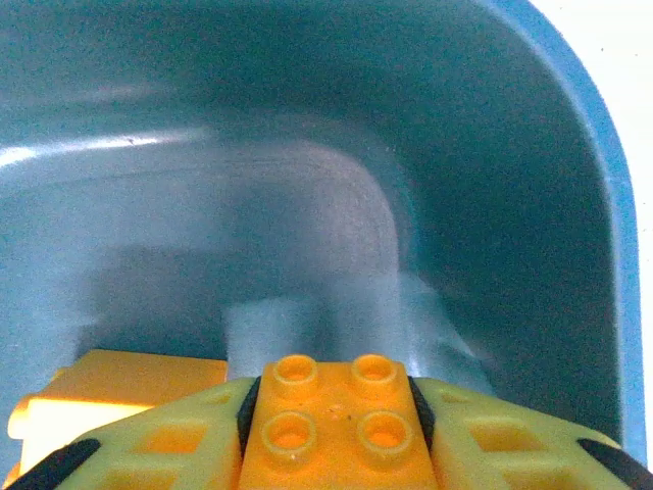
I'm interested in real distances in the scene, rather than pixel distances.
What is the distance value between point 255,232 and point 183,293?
2.7cm

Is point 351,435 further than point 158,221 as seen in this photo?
No

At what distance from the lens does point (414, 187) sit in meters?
0.113

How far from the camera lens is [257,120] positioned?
0.347ft

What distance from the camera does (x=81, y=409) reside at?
0.276ft

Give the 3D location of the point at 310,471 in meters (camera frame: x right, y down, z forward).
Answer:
(-0.003, 0.036, 0.064)

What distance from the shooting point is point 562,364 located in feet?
0.258

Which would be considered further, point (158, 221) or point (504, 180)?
point (158, 221)

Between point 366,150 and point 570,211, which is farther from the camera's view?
point 366,150

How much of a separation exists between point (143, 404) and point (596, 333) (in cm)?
9.3

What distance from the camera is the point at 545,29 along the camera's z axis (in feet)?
0.198

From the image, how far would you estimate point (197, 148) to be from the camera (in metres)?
0.106

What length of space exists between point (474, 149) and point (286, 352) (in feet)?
0.253

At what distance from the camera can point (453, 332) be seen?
4.55 inches

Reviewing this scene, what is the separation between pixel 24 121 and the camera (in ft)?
0.309

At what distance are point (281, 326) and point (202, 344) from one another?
0.023 meters

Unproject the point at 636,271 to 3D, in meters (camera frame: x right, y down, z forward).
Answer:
(0.051, 0.004, 0.066)

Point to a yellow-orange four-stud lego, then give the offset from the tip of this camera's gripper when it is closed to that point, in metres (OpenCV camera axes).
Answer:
[332, 434], offset (-0.001, -0.002, -0.023)
